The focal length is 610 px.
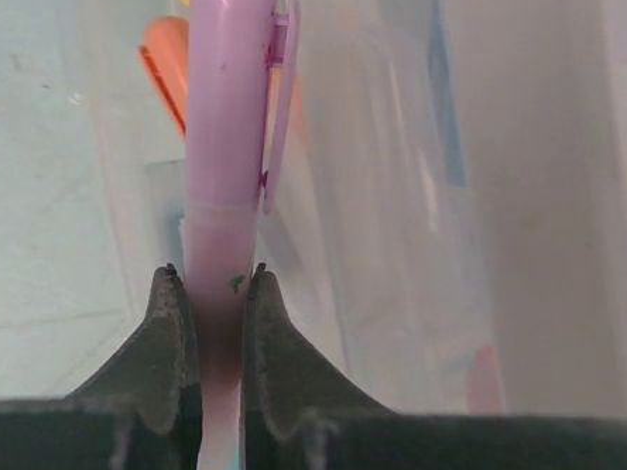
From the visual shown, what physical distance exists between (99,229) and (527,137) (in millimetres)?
219

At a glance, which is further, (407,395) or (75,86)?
(75,86)

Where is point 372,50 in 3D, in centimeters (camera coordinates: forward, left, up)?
(16.8, -1.5, 5.0)

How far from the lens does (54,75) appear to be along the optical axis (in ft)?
0.870

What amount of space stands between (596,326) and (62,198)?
23.3 centimetres

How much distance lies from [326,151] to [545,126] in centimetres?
8.1

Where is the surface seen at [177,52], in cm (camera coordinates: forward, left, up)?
(19.7, 4.6, 6.1)

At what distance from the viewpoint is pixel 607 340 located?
105 mm

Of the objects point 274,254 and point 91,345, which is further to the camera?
point 91,345

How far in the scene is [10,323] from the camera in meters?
0.263

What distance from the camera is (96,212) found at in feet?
0.910

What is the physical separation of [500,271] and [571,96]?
0.035 metres

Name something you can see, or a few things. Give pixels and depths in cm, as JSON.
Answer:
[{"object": "purple highlighter", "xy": [235, 85], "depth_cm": 10.0}]

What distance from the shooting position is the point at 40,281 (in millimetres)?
268

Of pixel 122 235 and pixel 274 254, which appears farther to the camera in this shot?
pixel 122 235

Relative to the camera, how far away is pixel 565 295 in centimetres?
10.9

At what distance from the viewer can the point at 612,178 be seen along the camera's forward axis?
0.099 metres

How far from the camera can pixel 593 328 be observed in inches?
4.17
